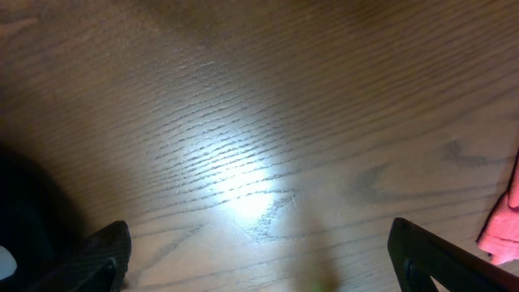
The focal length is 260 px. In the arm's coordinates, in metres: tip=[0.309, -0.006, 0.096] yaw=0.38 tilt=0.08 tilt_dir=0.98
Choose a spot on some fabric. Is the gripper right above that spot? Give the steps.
Fabric: at (498, 242)
Going straight down, the gripper lands at: (247, 137)
Offset right in the image: about 0.231 m
Offset up in the image: about -0.106 m
Image right, in the arm's axes = (cos(yaw), sin(yaw)) = (cos(0.38), sin(0.38)) = (0.929, 0.371)
Image up, in the arm's axes = (-sin(yaw), cos(yaw)) = (-0.371, 0.929)
Move = offset right * image right + offset up * image up = 0.231 * (0.929, 0.371) + (-0.106) * (-0.371, 0.929) = (0.254, -0.013) m
New position = tip + move = (0.309, -0.006) + (0.254, -0.013) = (0.563, -0.019) m
Length of the move = sqrt(0.254^2 + (-0.013)^2) = 0.254 m
Lined up (within 0.02 m)? 0.254 >= 0.02, so no
